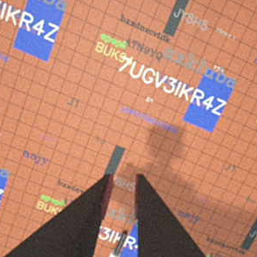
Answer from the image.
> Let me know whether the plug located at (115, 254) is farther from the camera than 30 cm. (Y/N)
N
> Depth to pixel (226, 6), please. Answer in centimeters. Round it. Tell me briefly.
In this image, the depth of pixel (226, 6) is roughly 20 cm.
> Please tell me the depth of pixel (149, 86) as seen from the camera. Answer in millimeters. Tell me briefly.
Pixel (149, 86) is at a depth of 223 mm.
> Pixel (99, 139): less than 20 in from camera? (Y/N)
Y
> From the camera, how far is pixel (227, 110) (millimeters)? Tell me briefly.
Pixel (227, 110) lies at roughly 222 mm from the camera.
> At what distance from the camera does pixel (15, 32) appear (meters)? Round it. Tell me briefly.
Pixel (15, 32) appears at a camera distance of 0.22 m.
